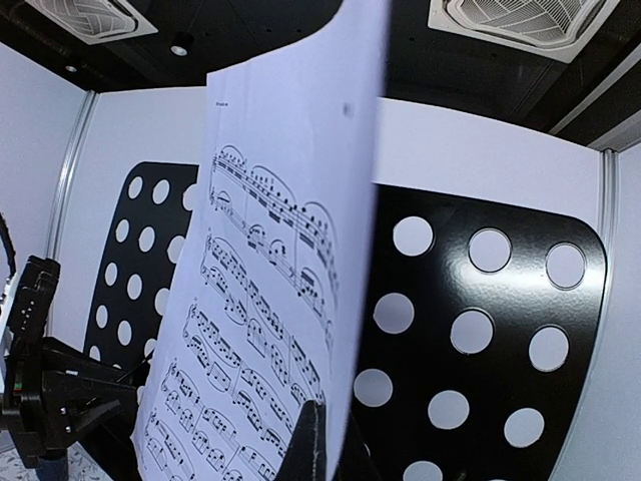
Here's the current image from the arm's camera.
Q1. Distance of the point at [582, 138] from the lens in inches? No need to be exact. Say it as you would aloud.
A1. eighty-eight inches

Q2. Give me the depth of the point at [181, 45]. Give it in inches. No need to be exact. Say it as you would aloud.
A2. ninety inches

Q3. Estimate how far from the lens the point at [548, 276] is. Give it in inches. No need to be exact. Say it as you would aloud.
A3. six inches

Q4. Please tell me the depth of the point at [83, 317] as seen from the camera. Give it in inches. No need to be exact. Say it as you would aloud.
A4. twenty-six inches

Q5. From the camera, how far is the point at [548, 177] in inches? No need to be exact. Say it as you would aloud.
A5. nineteen inches

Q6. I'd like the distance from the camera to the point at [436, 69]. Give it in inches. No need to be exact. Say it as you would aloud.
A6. one hundred twenty-seven inches

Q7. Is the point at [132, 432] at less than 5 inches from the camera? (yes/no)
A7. no

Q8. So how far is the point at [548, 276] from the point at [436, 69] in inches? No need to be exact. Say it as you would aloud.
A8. one hundred forty-eight inches

